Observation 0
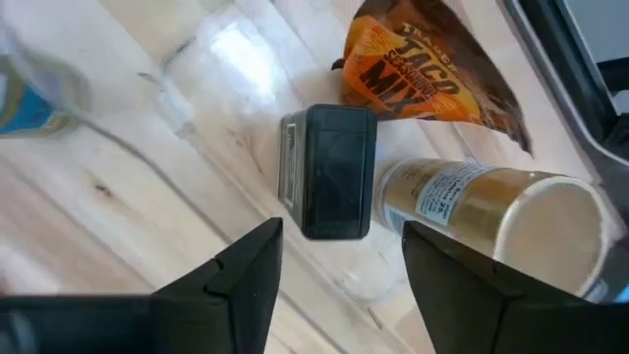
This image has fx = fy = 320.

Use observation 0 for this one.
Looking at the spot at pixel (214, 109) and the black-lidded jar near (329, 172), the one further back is the spot at pixel (214, 109).
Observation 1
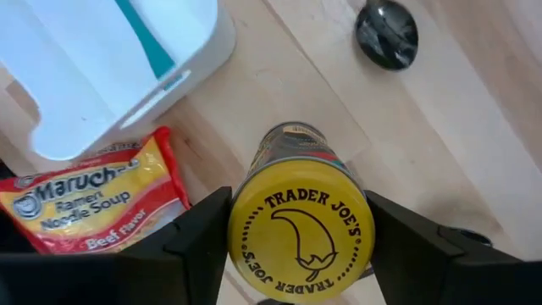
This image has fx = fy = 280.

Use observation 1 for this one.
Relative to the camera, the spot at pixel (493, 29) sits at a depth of 19.0 cm.
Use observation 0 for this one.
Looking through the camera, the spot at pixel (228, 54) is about 19.8 cm away.
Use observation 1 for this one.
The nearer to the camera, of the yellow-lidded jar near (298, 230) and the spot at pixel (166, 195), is the yellow-lidded jar near (298, 230).
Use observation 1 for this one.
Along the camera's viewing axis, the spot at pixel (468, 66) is 19.6 cm out.
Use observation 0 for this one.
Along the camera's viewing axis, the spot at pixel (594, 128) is 25.6 cm out.
